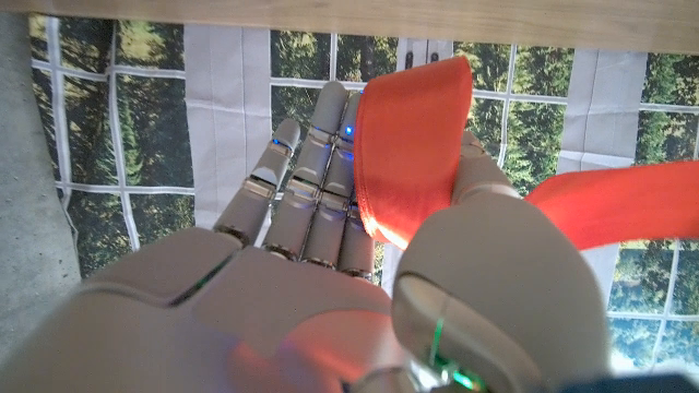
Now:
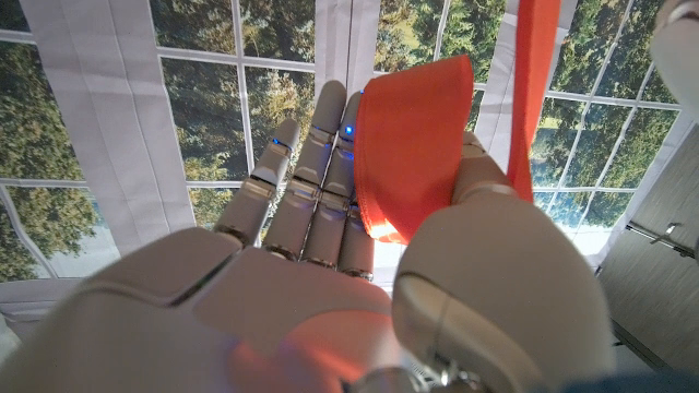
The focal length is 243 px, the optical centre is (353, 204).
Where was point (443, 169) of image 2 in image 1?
moved
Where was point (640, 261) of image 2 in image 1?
out of view
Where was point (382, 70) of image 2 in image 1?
hidden
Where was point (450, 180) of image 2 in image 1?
moved
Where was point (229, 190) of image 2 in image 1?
hidden
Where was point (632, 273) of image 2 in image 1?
out of view
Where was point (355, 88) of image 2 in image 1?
hidden
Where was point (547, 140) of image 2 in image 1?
[636, 261]
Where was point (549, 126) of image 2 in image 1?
[635, 246]
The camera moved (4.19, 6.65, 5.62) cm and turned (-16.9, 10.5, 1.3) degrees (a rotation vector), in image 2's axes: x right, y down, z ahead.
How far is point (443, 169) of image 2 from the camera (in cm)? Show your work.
In image 1: it moved, so can't triangulate
Depth ≈ 9.6 cm
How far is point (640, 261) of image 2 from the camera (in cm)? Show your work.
In image 1: out of view, so can't triangulate
Depth ≈ 142.9 cm
